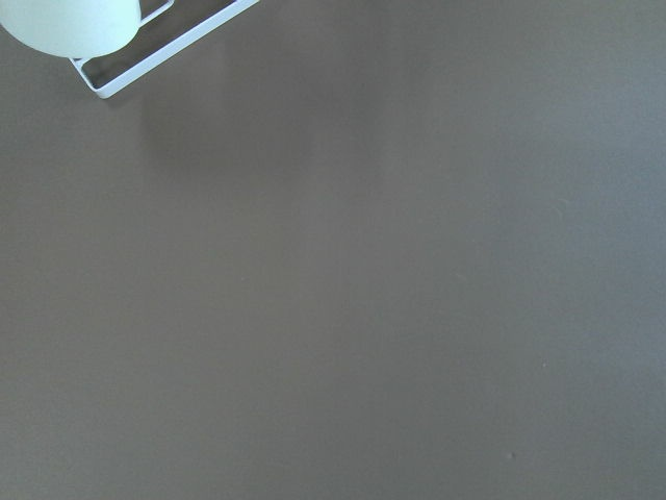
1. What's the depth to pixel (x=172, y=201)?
Depth: 354 mm.
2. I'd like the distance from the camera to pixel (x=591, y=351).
It's about 377 mm away.
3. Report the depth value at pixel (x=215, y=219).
That's 355 mm.
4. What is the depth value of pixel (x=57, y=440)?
About 341 mm from the camera.
